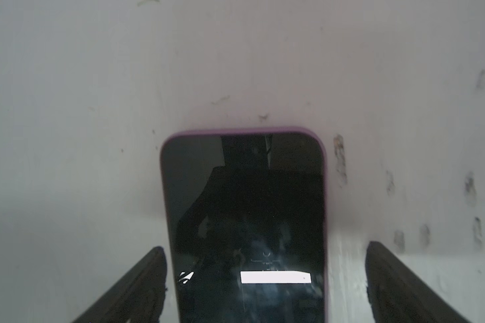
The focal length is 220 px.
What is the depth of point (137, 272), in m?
0.07
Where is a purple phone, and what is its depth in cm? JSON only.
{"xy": [243, 180], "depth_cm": 9.7}
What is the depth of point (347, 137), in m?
0.10
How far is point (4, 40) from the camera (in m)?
0.11
